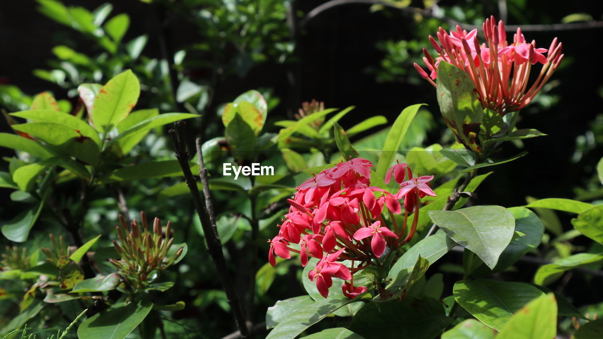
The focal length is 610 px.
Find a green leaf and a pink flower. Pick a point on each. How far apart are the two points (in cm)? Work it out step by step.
Green leaf: pixel (307, 318), depth ≈ 36.3 cm
Pink flower: pixel (495, 64), depth ≈ 38.8 cm
Offset across the image ≈ 19.5 cm
Depth offset = 38.8 - 36.3 = 2.5 cm
Straight-line distance = √(offset across the image² + depth offset²) = √(19.5² + 2.5²) = 19.7 cm
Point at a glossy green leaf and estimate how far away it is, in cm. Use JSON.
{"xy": [493, 300], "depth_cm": 36.5}
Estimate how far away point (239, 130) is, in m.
0.528
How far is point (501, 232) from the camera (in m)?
0.339
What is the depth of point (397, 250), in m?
0.396
